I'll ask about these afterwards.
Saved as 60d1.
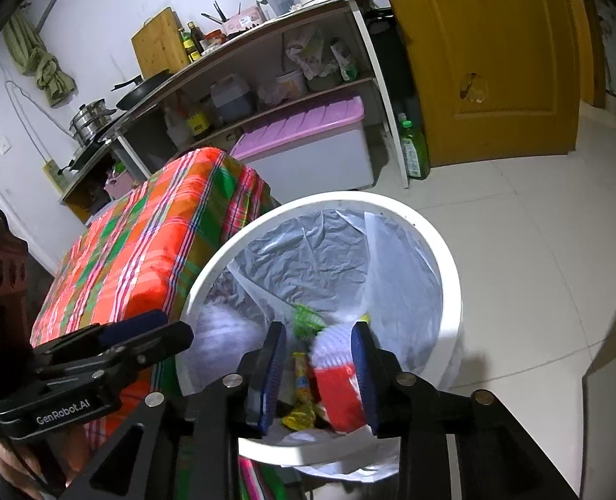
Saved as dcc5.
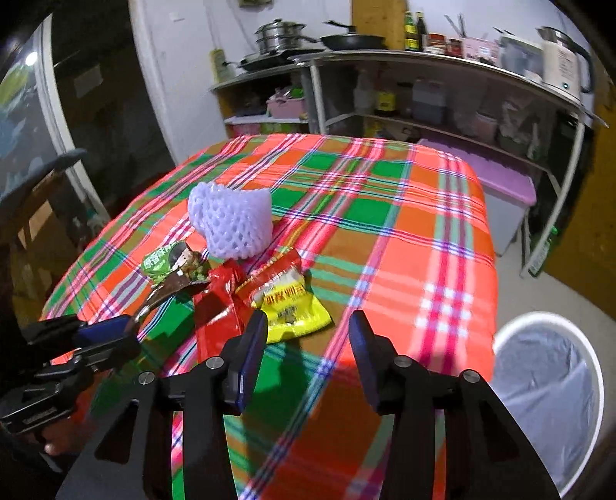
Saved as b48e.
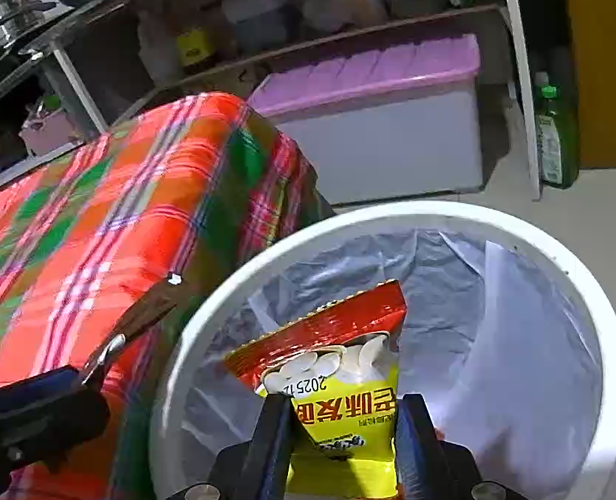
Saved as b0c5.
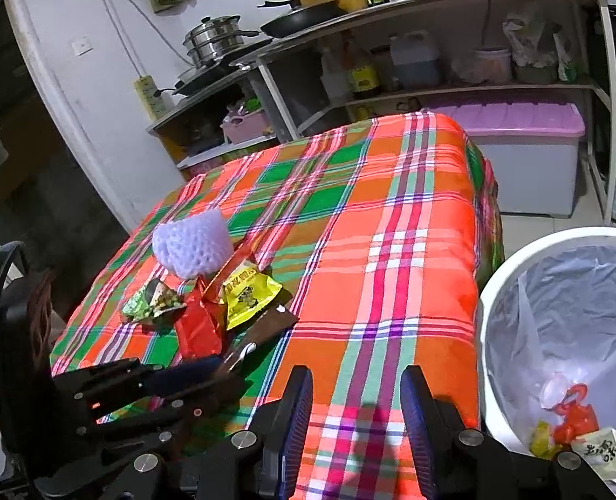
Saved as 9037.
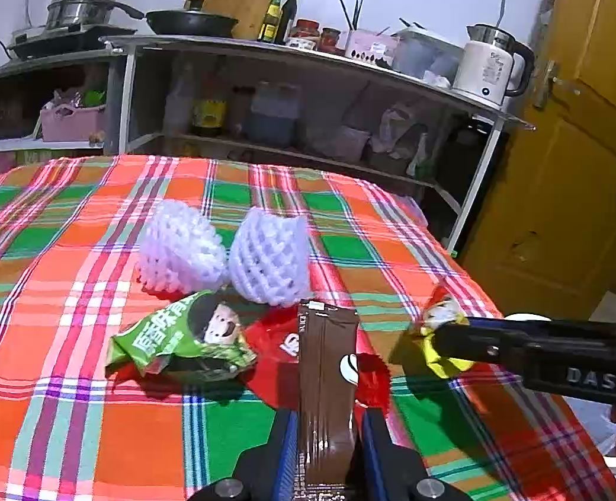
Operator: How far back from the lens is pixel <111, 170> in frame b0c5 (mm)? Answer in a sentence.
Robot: Its depth is about 1317 millimetres.
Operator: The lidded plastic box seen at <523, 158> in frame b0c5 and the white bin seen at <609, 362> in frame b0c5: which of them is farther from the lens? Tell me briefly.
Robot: Farther: the lidded plastic box
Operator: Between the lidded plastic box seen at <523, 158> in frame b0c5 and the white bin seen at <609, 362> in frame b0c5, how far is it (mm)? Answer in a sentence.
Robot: My estimate is 720 millimetres.
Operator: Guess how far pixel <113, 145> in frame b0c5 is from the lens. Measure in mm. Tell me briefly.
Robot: About 1290 millimetres from the camera.
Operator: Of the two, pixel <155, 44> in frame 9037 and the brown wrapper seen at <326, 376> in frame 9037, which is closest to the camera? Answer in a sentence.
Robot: That would be the brown wrapper seen at <326, 376> in frame 9037.
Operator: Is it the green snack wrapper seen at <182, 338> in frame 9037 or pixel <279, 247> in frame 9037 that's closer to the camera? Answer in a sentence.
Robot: I'd say the green snack wrapper seen at <182, 338> in frame 9037.
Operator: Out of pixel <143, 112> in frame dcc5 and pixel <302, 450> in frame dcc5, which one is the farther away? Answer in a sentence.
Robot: Pixel <143, 112> in frame dcc5 is the farther one.
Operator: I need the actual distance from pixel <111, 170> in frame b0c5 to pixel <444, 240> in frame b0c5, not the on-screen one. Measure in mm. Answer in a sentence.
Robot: The distance is about 1538 millimetres.
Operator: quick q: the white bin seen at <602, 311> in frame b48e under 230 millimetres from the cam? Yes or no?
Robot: Yes
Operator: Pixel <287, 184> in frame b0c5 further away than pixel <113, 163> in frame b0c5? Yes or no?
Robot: No
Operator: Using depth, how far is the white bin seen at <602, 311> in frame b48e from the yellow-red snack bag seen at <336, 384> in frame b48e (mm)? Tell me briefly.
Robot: Estimated: 142 millimetres.
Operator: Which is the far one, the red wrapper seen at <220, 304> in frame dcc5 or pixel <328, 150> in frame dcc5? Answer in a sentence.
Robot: Pixel <328, 150> in frame dcc5 is deeper.
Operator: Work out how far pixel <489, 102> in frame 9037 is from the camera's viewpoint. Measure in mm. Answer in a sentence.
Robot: That's 839 millimetres.
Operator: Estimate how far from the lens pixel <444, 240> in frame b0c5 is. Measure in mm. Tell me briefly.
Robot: 225 millimetres, roughly.
